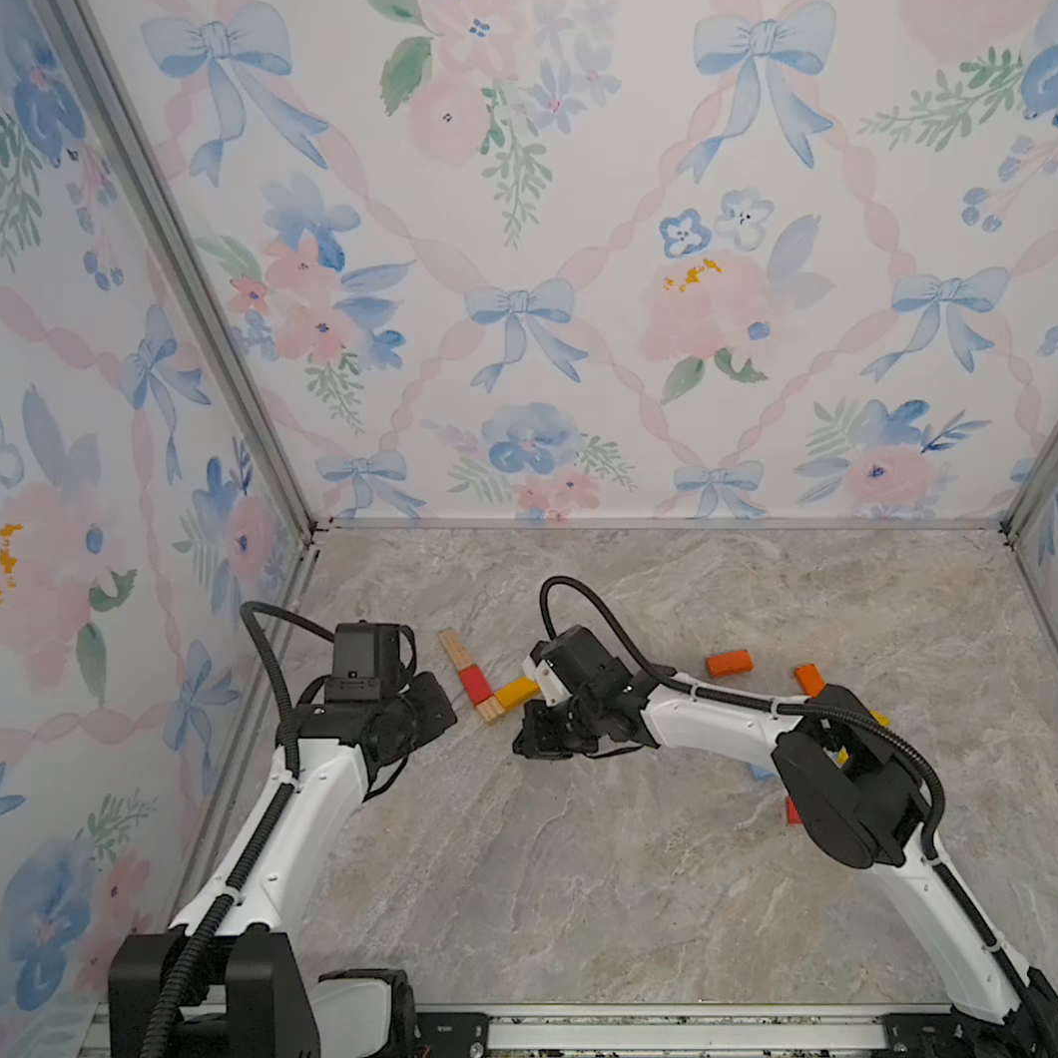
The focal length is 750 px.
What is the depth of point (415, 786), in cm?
94.8
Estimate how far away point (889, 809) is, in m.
0.604
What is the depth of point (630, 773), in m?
0.958
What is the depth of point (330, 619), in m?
1.116
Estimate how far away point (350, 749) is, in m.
0.577
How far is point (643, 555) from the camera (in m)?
1.195
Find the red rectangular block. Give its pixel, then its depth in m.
(475, 685), 1.035 m
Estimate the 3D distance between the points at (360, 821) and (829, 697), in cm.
60.0
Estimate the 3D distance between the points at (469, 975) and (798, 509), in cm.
85.7
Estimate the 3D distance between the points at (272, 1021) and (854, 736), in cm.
45.2
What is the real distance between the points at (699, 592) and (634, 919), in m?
0.494
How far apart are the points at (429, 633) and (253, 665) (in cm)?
27.7
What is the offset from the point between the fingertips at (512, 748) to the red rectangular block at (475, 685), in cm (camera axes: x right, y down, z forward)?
-6.1, -7.4, 6.8
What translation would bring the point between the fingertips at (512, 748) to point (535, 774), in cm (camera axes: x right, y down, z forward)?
3.1, 3.1, -1.1
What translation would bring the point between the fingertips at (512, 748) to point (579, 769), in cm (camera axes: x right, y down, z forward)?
8.7, 2.6, -0.6
